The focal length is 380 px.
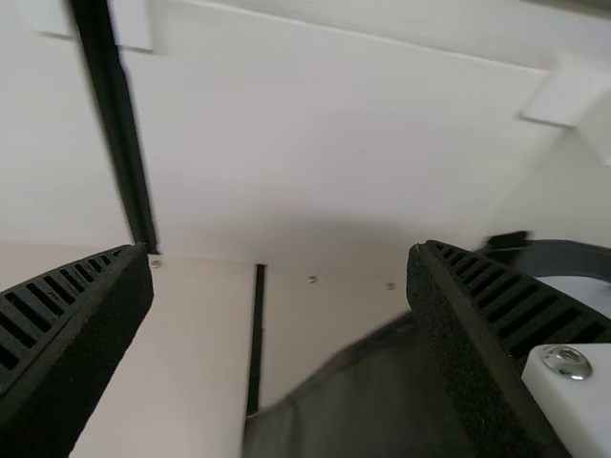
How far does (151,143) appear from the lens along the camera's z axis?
43.9 cm

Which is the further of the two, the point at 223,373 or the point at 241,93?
the point at 223,373

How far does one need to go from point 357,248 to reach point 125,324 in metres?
0.532

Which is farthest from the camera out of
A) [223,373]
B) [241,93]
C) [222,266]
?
[222,266]

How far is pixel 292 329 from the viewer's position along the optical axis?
0.579 metres

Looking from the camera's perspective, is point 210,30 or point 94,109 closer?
point 210,30

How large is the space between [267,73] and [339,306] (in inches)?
15.24

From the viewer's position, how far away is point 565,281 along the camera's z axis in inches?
9.01

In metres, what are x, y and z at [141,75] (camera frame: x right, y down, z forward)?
(-0.165, -0.153, 0.374)

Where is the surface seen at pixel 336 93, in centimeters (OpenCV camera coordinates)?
(3.2, -14.2, 39.6)

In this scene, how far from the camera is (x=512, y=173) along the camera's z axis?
48.6 cm

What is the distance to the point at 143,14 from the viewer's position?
32.2 centimetres

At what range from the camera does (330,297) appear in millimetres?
628

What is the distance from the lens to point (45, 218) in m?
0.540

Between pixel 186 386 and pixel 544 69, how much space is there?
562 mm

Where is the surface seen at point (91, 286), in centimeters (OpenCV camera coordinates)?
(-5.1, 1.4, 8.8)

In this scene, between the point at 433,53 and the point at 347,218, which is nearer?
the point at 433,53

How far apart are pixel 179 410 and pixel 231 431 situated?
0.235 feet

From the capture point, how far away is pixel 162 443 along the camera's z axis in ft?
1.488

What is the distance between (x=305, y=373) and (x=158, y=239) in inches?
11.89

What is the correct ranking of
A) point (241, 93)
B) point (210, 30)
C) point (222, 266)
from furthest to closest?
point (222, 266) > point (241, 93) > point (210, 30)

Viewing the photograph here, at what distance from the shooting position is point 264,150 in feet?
1.481

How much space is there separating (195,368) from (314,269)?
0.250m
